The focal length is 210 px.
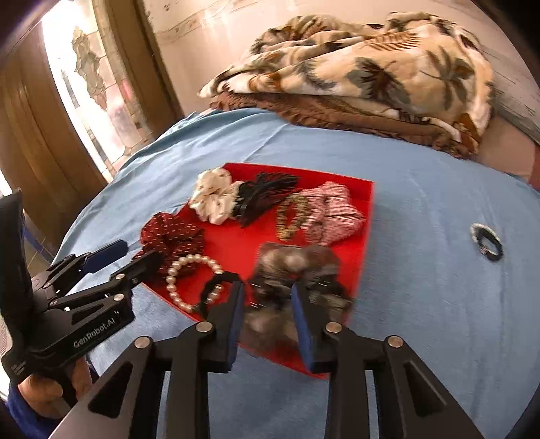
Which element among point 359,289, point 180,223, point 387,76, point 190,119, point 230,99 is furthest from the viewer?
point 190,119

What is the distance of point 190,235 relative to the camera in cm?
24.0

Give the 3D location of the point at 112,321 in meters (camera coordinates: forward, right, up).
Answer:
(0.091, -0.093, -0.053)

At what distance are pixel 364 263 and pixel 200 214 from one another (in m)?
0.217

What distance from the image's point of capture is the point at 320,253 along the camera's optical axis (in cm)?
17.1

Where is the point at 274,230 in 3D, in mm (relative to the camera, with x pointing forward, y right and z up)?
(259, 9, 4)

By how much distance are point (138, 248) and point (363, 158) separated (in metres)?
0.421

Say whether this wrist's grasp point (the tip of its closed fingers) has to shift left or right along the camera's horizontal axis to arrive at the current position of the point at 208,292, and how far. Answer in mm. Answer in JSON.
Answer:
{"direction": "left", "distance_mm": 61}

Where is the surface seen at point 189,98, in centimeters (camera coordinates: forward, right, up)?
(99.3, -46.6, 81.1)

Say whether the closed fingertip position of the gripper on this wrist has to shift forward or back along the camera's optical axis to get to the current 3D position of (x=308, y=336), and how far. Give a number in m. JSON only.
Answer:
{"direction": "back", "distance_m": 0.052}

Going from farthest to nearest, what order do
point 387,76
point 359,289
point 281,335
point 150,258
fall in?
point 387,76, point 359,289, point 150,258, point 281,335

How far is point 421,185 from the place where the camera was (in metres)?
0.266

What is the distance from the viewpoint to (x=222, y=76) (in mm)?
575

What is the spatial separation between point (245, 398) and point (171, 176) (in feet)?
1.403

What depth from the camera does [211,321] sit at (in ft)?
0.263

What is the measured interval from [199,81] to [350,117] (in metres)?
0.952

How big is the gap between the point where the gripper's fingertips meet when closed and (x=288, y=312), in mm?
28

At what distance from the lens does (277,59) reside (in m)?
0.433

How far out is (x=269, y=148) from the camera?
0.418 m

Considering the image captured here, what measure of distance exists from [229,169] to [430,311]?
1.146 feet

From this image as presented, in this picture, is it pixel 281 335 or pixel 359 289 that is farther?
pixel 359 289

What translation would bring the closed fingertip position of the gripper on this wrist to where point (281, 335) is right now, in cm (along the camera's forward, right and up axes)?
(-0.3, 0.9, -3.1)

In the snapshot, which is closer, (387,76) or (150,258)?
(150,258)

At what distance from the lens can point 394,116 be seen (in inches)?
13.63

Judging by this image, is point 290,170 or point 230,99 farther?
point 230,99

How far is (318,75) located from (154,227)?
0.455m

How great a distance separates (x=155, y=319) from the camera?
0.201 m
